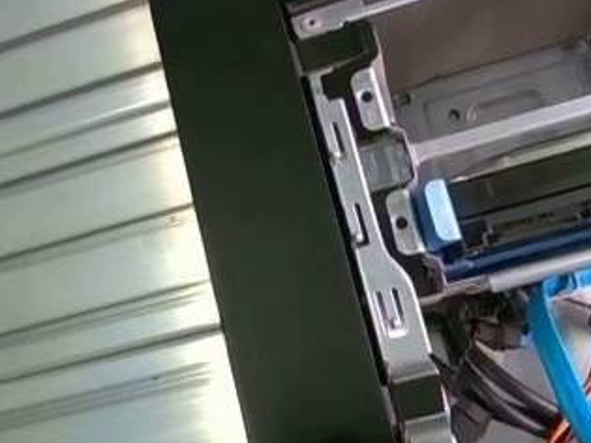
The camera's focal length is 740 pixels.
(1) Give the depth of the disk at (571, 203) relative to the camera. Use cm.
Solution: Approximately 19.7 cm
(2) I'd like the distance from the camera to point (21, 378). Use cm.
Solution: Approximately 38.3 cm
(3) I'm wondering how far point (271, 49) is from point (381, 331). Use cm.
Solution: Approximately 7.8 cm
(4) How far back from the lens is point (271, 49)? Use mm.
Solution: Approximately 194 mm
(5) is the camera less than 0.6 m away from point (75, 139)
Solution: Yes
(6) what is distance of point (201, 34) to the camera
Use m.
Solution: Approximately 0.198 m
